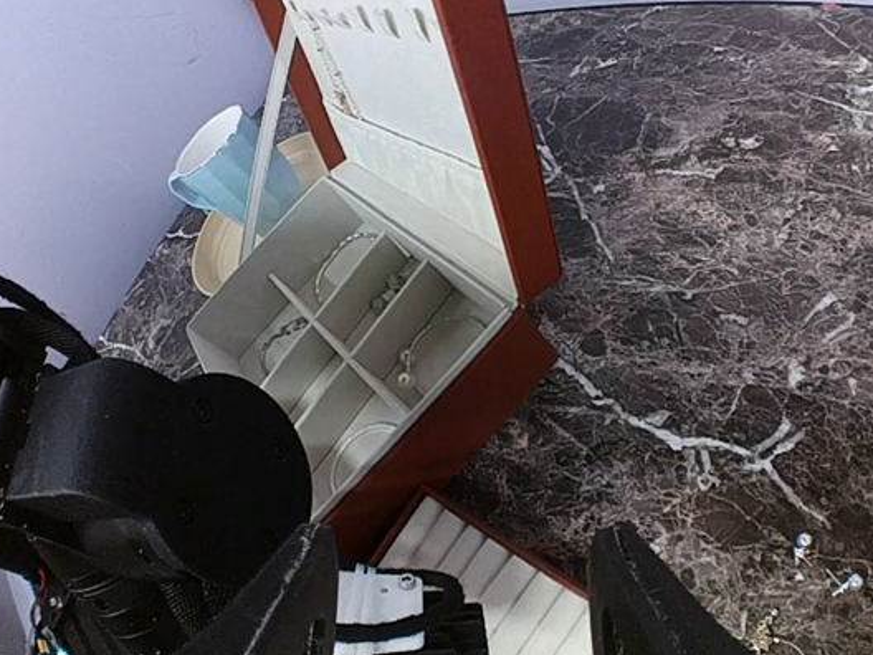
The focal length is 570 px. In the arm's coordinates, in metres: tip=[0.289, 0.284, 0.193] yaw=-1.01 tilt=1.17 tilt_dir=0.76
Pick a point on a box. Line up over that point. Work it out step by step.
Box: at (415, 85)
Going straight down, the gripper lands at: (636, 601)
Offset right in the picture: about -0.042 m
Offset up in the picture: about 0.222 m
Picture right, in the arm's axes = (cos(yaw), sin(yaw)) = (cos(-1.01), sin(-1.01)) = (0.532, -0.847)
Picture up, in the arm's axes = (-sin(yaw), cos(yaw)) = (0.847, 0.532)
Move = offset right * picture right + offset up * picture up = -0.042 * (0.532, -0.847) + 0.222 * (0.847, 0.532) = (0.166, 0.154) m
Target = tip + move = (0.289, 0.284) + (0.166, 0.154) = (0.455, 0.438) m
Distance to move = sqrt(0.166^2 + 0.154^2) = 0.226 m
Lined up to begin with (within 0.02 m)? 0.226 >= 0.02, so no
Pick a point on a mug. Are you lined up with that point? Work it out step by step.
Mug: at (209, 179)
Going straight down, the gripper lands at: (636, 601)
Offset right in the picture: about -0.275 m
Offset up in the picture: about 0.318 m
Picture right, in the arm's axes = (cos(yaw), sin(yaw)) = (cos(-1.01), sin(-1.01)) = (0.532, -0.847)
Picture up, in the arm's axes = (-sin(yaw), cos(yaw)) = (0.847, 0.532)
Move = offset right * picture right + offset up * picture up = -0.275 * (0.532, -0.847) + 0.318 * (0.847, 0.532) = (0.123, 0.402) m
Target = tip + move = (0.289, 0.284) + (0.123, 0.402) = (0.412, 0.686) m
Distance to move = sqrt(0.123^2 + 0.402^2) = 0.420 m
Lined up (within 0.02 m)? 0.420 >= 0.02, so no
